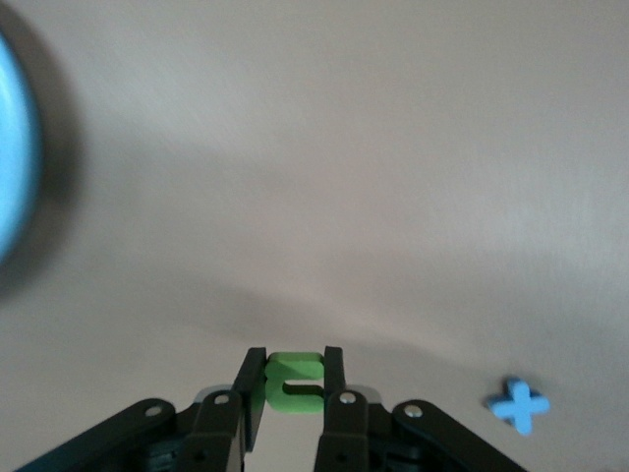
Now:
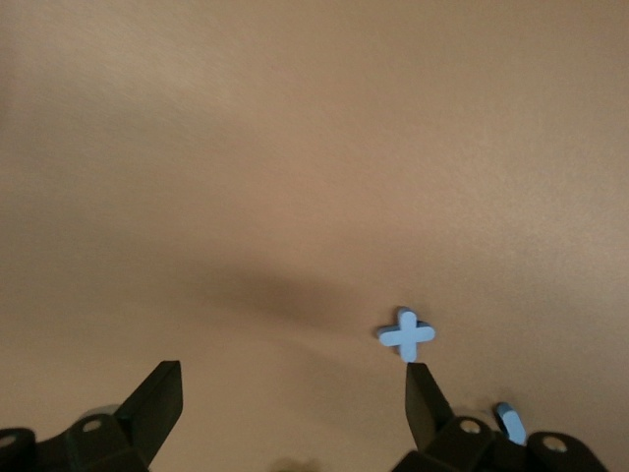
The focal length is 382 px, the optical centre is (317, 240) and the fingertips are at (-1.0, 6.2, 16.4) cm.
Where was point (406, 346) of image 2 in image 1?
[519, 417]
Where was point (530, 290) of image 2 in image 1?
out of view
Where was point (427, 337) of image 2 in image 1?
[541, 408]
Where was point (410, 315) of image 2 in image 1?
[522, 384]
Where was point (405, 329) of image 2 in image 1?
[518, 399]
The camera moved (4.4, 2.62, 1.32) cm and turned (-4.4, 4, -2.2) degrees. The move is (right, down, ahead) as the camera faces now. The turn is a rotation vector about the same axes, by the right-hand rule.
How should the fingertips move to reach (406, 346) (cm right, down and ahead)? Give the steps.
Same point in image 1: (519, 417)
Lens distortion: small
With the camera's turn undone = (519, 417) rotated by (4.4, -4, 2.2) degrees = (474, 384)
Shift in x = 474 - 406 = 68 px
Pixels from centre = 474 - 317 = 157 px
Depth = (focal length * move right - pixels from centre * move ahead) / shift = (382 * 4.4 - 157 * 1.32) / 68 = (1680.8 - 207.24) / 68 = 1473.56 / 68 = 21.7 cm
Right of the camera = (x - centre x) * depth / focal length = (406 - 317) * 21.7 / 382 = 5.1 cm
Down from the camera = (y - centre y) * depth / focal length = (346 - 240) * 21.7 / 382 = 6.0 cm
From the fingertips = (right, down, depth) - fingertips = (5.1, 6.0, 21.7) - (-1.0, 6.2, 16.4) = (6.1, -0.2, 5.3) cm
Would the fingertips close on that exact spot? no
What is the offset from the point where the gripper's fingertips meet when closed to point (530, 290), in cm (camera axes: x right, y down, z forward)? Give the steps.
Same point in image 1: out of view, so can't triangulate
Estimated depth: about 20.7 cm
Right of the camera = (x - centre x) * depth / focal length = (530 - 317) * 20.7 / 382 = 11.5 cm
Down from the camera = (y - centre y) * depth / focal length = (290 - 240) * 20.7 / 382 = 2.7 cm
From the fingertips = (right, down, depth) - fingertips = (11.5, 2.7, 20.7) - (-1.0, 6.2, 16.4) = (12.5, -3.5, 4.3) cm
Would the fingertips close on that exact spot? no
